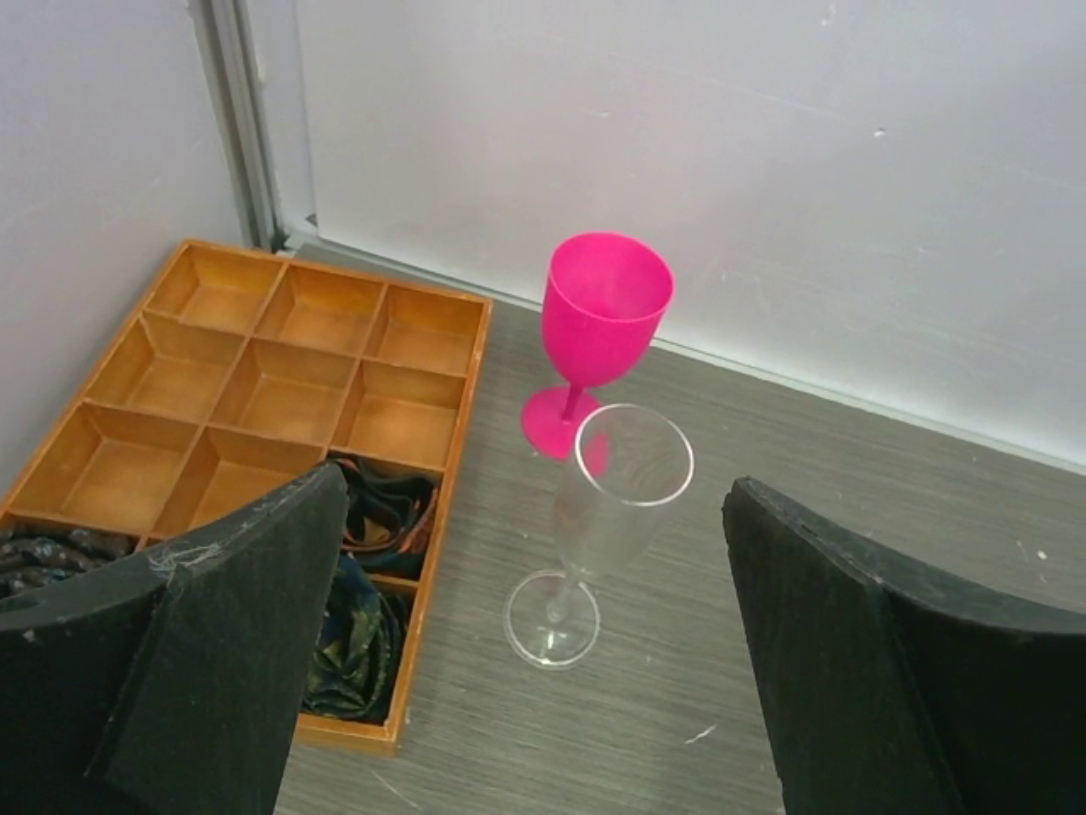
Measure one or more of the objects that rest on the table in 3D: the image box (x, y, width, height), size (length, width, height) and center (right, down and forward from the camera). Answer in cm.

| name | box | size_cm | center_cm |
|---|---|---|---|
| clear champagne flute | [504, 404, 190, 265] | [6.3, 5.9, 21.1] | [2.4, 8.2, 37.3] |

